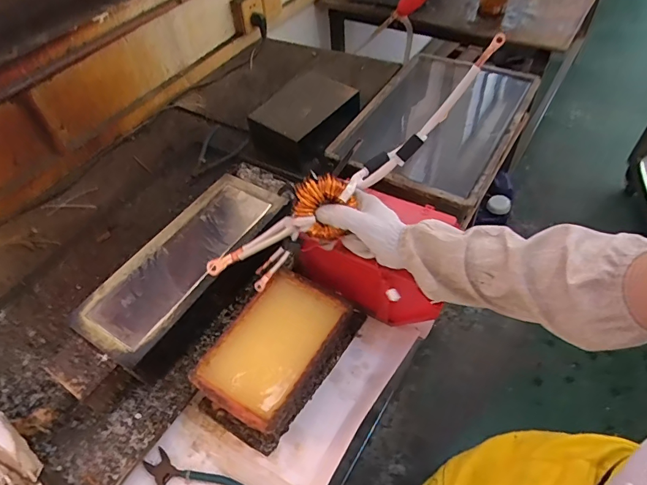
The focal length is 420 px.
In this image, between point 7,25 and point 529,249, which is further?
point 7,25

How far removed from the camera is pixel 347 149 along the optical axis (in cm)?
80.8

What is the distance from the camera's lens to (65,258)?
2.432ft

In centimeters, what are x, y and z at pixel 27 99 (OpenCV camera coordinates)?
(-58.2, -28.2, 82.0)

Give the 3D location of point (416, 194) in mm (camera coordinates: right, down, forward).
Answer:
(162, -84, 727)

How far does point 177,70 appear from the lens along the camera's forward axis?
3.636 ft

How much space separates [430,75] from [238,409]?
2.982 feet

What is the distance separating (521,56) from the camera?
45.92 inches

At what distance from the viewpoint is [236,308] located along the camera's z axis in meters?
0.650

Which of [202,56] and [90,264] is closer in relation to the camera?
[90,264]

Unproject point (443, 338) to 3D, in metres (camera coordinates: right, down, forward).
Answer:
(0.401, 0.323, 1.394)

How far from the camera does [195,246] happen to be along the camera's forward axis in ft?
2.101

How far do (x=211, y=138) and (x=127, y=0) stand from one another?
1.202 ft

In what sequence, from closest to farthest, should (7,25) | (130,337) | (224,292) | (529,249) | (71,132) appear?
(529,249) < (130,337) < (224,292) < (7,25) < (71,132)

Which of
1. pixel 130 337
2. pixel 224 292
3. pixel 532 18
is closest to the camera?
pixel 130 337

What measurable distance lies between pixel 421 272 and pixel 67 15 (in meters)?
0.881

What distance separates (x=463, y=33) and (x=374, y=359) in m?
1.029

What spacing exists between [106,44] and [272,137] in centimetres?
43.6

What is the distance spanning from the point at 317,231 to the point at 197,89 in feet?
2.590

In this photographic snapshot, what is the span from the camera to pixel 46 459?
531 mm

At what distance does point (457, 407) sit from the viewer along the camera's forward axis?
3.972ft

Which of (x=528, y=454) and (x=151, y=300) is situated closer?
(x=528, y=454)

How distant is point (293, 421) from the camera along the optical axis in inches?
21.24
